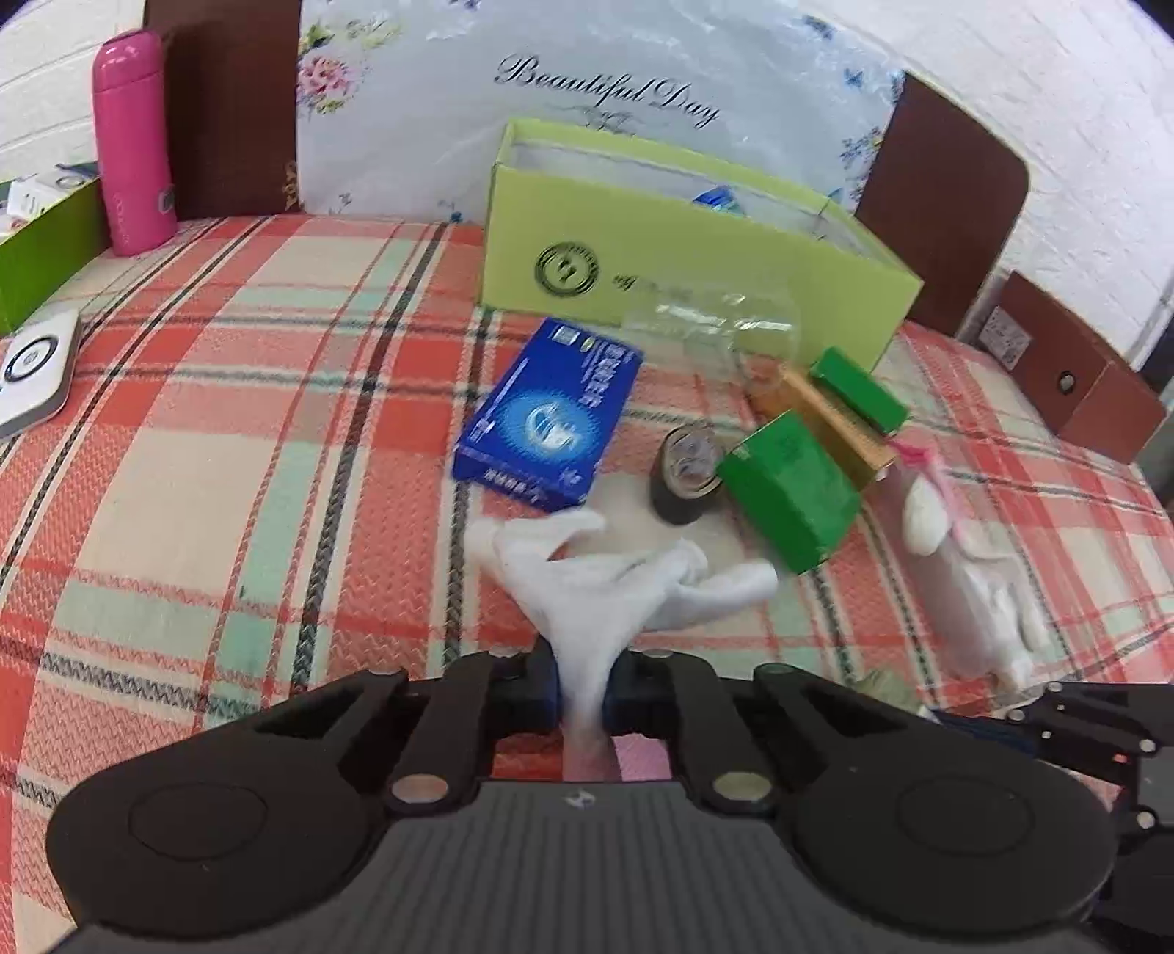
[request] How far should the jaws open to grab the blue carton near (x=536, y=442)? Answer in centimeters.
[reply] About 5.5 centimeters, judging by the image.
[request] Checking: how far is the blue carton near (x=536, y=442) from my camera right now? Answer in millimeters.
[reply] Looks like 220 millimeters.
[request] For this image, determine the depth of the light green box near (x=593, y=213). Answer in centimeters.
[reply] Looks like 25.9 centimeters.
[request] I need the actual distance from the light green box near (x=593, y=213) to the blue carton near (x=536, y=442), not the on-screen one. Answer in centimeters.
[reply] My estimate is 13.4 centimeters.
